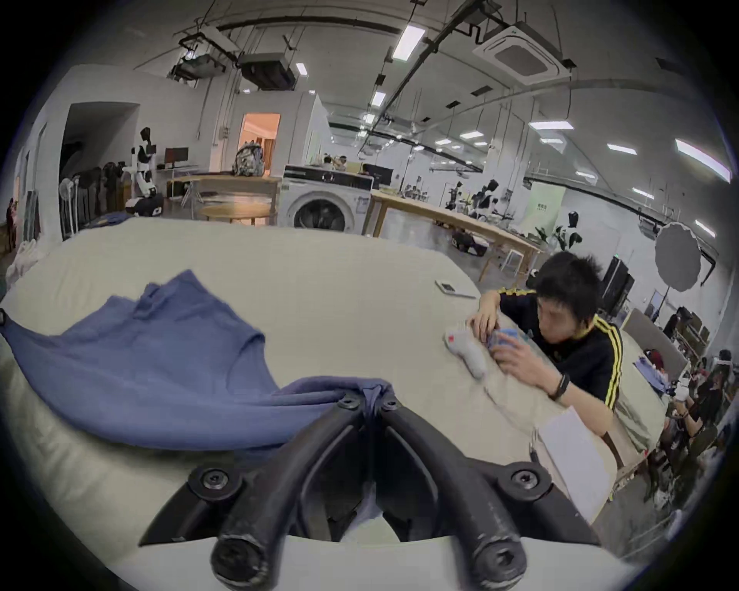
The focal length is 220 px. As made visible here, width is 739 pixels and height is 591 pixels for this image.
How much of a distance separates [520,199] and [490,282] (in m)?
4.39

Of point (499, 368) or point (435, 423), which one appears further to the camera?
point (499, 368)

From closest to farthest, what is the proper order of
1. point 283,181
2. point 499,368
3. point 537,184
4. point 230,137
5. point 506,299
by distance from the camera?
point 499,368
point 506,299
point 283,181
point 537,184
point 230,137

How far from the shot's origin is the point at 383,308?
1.679ft

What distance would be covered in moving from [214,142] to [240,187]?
16.423 ft

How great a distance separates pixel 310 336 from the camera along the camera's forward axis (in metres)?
0.38

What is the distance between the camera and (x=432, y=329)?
48.3cm

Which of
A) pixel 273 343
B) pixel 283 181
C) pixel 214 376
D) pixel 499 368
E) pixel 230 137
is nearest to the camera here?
pixel 214 376

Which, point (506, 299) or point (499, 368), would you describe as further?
point (506, 299)

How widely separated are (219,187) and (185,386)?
5.239ft

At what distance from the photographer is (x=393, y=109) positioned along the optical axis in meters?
5.36

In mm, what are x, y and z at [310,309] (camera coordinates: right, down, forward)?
(-123, 28, 448)

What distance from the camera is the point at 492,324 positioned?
0.49 metres

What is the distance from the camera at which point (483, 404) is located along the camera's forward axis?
31.2cm

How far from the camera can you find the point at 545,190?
11.057 ft

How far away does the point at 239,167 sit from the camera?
1.28 meters

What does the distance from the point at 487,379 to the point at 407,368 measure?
0.17m

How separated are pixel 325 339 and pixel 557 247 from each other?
3927mm

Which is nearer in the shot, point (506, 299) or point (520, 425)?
point (520, 425)

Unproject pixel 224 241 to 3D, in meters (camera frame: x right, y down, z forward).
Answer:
(-0.512, -0.191, 0.649)

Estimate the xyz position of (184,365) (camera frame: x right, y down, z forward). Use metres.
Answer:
(-0.280, 0.106, 0.242)

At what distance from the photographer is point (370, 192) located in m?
1.34

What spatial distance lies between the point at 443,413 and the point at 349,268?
48.7 cm
